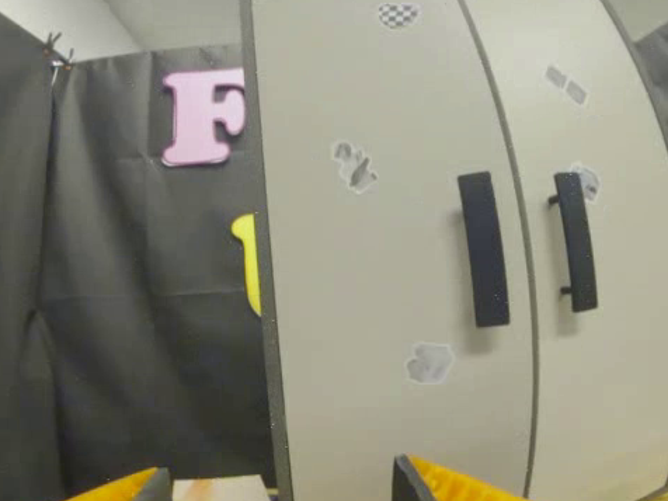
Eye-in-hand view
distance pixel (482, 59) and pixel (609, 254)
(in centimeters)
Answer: ~28.3 cm
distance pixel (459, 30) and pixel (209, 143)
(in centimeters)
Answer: ~75.8 cm
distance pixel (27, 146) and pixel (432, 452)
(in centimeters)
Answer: ~110.0 cm
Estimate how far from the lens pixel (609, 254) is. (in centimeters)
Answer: ~42.6 cm
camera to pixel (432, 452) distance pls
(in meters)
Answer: ~0.424 m
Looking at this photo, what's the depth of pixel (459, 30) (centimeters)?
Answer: ~45.6 cm
